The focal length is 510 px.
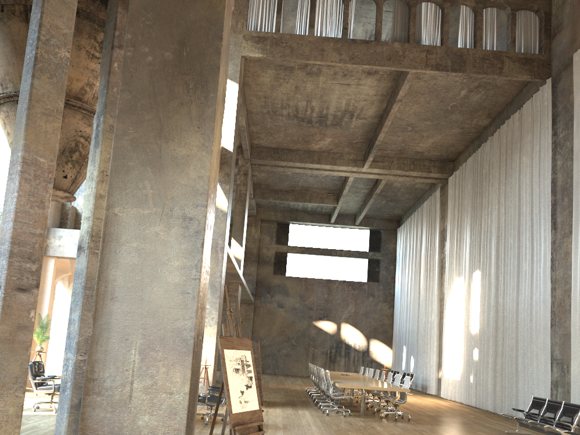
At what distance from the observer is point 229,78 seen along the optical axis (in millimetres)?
13533

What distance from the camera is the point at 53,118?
5135mm

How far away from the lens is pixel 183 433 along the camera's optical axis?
4.96m

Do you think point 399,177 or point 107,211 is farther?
point 399,177

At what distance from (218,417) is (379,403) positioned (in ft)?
17.6

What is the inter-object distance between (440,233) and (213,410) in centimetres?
1368

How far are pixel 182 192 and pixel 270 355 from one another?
934 inches

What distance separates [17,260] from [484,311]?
46.2ft

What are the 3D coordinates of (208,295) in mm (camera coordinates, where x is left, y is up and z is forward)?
(1967, -1877, 12113)

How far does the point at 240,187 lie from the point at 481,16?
33.5ft

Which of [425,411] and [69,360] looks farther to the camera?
[425,411]

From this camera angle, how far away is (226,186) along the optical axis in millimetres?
12812

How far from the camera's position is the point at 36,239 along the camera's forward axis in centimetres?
482

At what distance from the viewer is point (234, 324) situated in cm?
1908

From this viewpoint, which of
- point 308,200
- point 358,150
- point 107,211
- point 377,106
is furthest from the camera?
point 308,200

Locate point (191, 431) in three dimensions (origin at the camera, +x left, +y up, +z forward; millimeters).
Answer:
(1076, -2333, 5327)

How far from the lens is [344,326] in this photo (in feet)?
93.4

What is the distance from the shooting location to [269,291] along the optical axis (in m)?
28.9

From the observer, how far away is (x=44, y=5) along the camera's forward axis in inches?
207

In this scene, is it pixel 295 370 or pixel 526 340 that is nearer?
pixel 526 340

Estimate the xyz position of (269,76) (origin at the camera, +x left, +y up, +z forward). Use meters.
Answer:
(0.60, 4.10, 15.70)

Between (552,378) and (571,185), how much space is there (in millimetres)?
4528

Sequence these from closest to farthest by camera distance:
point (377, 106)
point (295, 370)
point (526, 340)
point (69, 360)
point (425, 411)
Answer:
point (69, 360) < point (526, 340) < point (425, 411) < point (377, 106) < point (295, 370)
